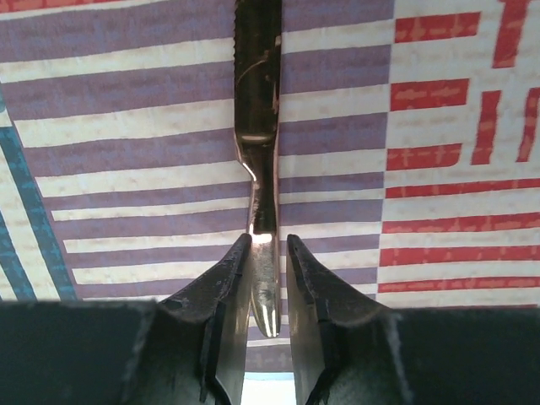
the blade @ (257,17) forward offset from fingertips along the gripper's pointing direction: 5.2 centimeters
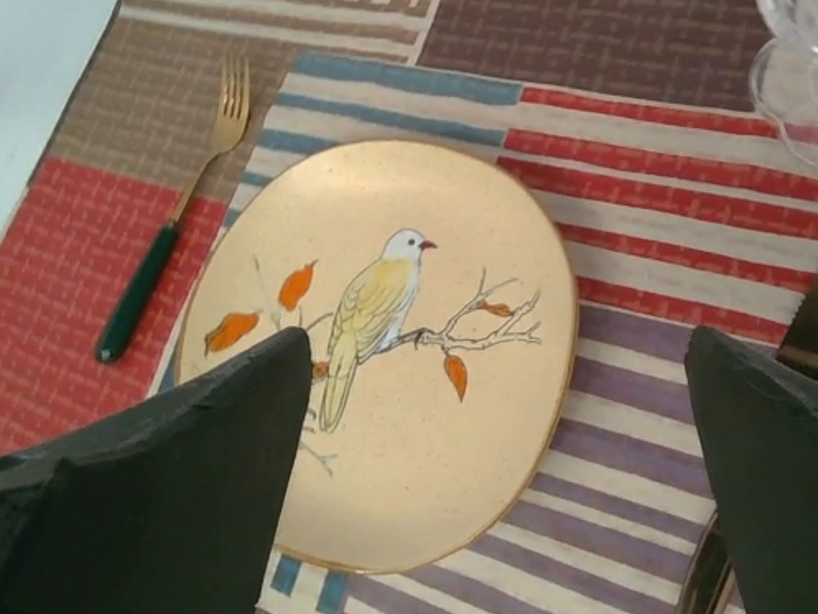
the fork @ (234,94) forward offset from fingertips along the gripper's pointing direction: 24.7 centimeters
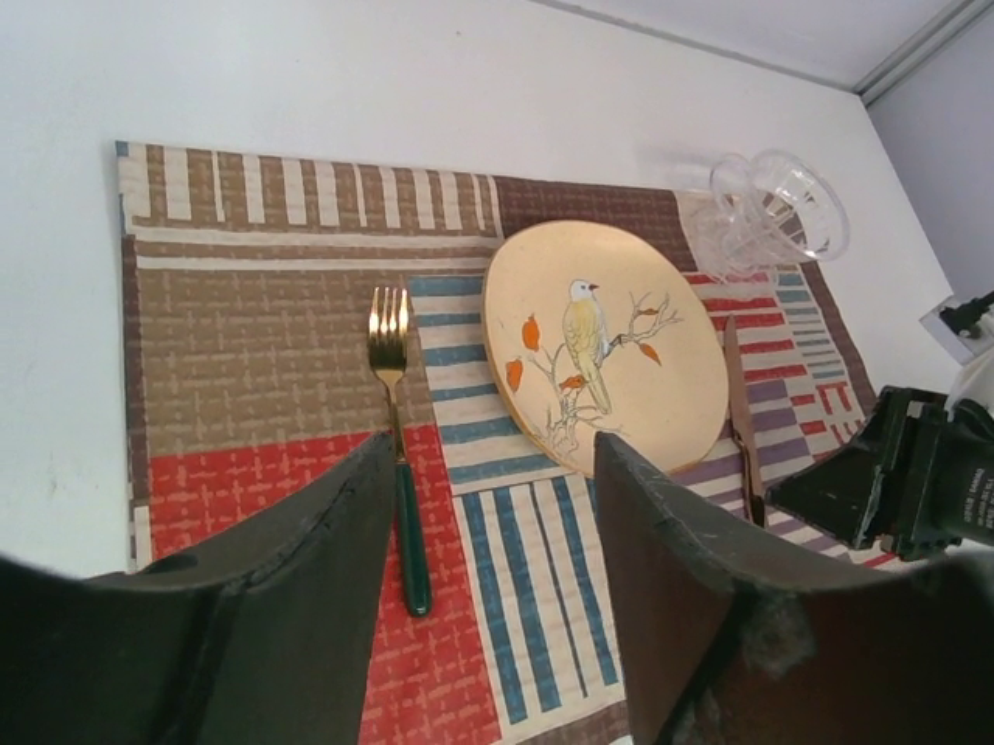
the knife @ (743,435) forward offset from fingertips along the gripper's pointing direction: 18.3 centimeters
